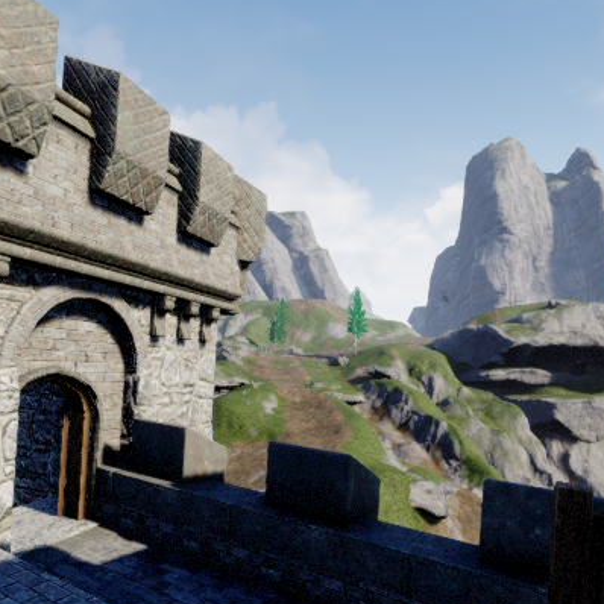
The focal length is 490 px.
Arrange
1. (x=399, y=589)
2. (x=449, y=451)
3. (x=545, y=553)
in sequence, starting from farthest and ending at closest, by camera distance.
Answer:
(x=449, y=451), (x=399, y=589), (x=545, y=553)

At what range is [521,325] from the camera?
242 feet

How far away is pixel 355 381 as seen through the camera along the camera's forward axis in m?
68.2

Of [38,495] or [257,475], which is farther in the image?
[257,475]

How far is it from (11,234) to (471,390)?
69675 mm

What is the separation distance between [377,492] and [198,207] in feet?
20.8

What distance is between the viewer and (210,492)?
24.6ft

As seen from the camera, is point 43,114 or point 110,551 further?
point 110,551

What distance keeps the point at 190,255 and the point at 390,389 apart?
54.0m

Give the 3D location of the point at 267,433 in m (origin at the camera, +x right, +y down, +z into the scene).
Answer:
(-3.43, 12.80, 45.56)

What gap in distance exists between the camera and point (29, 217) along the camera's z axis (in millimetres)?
6508

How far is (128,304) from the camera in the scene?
9173 mm

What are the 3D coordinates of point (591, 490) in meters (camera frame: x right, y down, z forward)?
(1.40, 0.94, 2.45)

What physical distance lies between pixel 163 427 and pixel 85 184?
419 centimetres

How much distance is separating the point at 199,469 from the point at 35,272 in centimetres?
423

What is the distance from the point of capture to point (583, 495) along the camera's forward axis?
245 cm

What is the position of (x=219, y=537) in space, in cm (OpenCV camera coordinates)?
(-128, 364, 700)

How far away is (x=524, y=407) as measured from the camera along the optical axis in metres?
69.8

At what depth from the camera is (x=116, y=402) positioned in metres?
9.17

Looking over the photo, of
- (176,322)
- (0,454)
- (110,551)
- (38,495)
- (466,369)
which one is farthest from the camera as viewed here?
(466,369)

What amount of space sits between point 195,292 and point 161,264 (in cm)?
153

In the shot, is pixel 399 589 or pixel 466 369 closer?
pixel 399 589

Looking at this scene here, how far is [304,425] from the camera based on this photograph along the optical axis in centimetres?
4763
